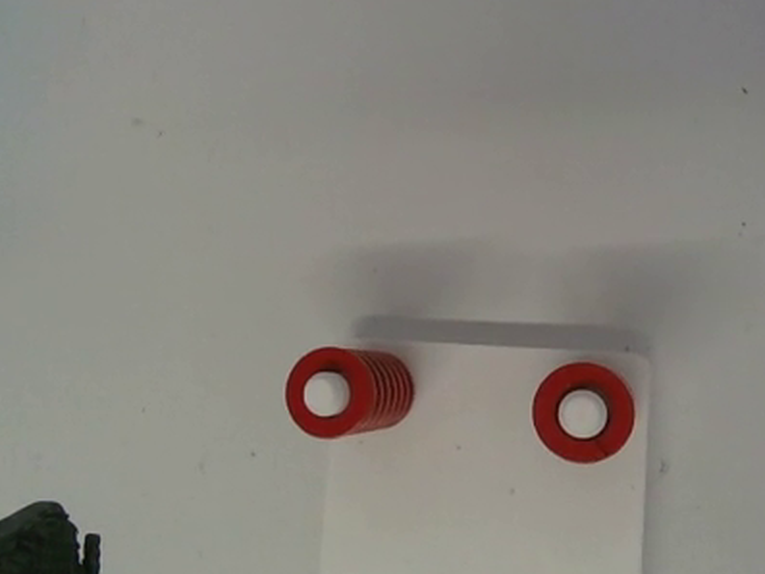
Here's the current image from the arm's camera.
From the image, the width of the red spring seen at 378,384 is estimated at 27mm.
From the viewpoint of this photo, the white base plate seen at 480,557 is 278mm away.
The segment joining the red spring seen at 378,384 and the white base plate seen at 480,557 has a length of 81mm.
